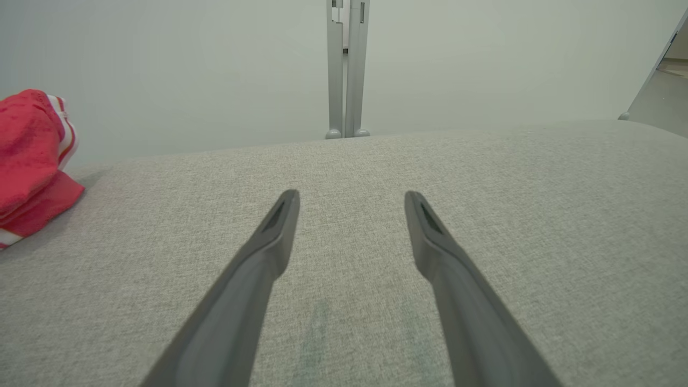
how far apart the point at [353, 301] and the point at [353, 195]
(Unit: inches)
3.8 in
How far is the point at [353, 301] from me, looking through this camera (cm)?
14.7 cm
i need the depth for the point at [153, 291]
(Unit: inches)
5.9 in
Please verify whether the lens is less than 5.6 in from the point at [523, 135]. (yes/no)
no
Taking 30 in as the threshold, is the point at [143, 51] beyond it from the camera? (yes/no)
no
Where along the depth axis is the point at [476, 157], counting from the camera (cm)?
28.7 cm
